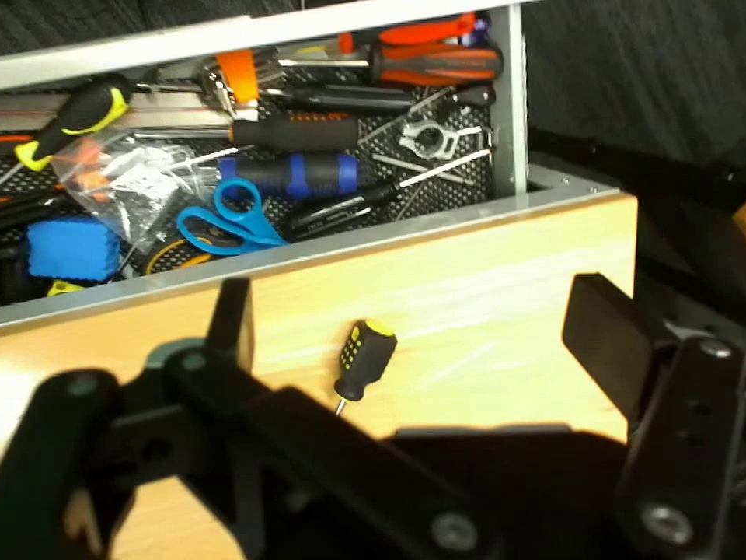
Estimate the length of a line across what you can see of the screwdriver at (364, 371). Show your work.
True span ≈ 3.4 cm
Opposite edges: (338, 360), (380, 379)
Span in pixels = √((380 - 338)² + (379 - 360)²) = 46 px
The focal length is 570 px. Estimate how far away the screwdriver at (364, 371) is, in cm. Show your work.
Distance from the camera = focal length · true span / span in pixels = 570 · 3.4 / 46 = 42.1 cm
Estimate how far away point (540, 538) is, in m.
0.072
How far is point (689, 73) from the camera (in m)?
1.371
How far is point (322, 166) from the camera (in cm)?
48.3
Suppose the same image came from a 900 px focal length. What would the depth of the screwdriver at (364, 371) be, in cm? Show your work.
Distance from the camera = focal length · true span / span in pixels = 900 · 3.4 / 46 = 66.5 cm
